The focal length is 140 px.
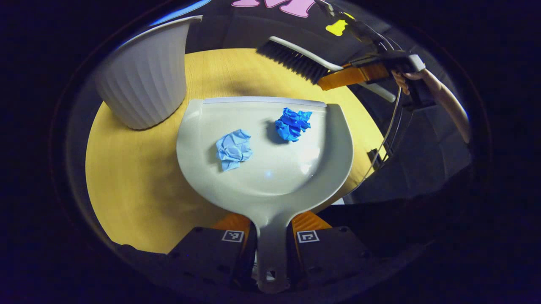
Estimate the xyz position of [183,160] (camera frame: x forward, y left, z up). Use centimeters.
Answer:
(12.3, 9.2, -0.7)

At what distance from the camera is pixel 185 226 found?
146 mm

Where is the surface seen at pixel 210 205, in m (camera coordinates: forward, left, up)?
(0.172, 0.088, -0.085)

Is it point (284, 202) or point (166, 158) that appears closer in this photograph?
point (284, 202)

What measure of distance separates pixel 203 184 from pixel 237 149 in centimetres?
5.7

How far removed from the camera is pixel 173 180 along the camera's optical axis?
0.170 metres

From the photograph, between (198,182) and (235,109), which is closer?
(198,182)

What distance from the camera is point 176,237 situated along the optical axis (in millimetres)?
133

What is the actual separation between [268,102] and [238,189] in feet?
0.433

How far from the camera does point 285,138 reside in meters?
0.159

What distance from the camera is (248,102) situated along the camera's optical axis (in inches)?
6.62

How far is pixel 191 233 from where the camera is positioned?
0.066m

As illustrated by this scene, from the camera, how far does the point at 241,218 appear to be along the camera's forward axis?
10.5 cm

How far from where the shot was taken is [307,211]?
0.373ft

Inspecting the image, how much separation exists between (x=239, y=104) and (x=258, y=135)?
0.185 feet

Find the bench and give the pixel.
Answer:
[135, 185]

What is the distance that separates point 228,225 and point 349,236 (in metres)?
0.091

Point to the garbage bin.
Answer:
(146, 80)
